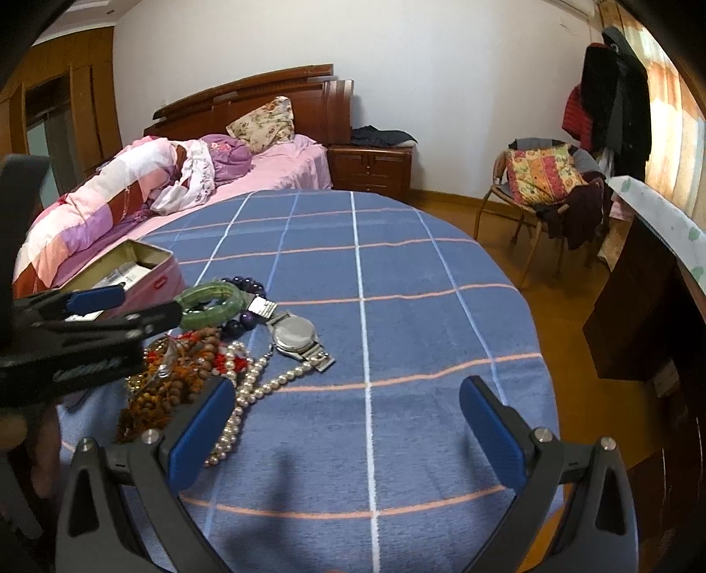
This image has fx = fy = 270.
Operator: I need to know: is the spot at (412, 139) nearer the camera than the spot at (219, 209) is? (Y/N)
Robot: N
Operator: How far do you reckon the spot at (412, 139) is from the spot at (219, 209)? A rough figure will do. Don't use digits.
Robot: one hundred fifty-nine centimetres
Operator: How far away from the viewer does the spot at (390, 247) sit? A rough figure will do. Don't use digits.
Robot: thirty centimetres
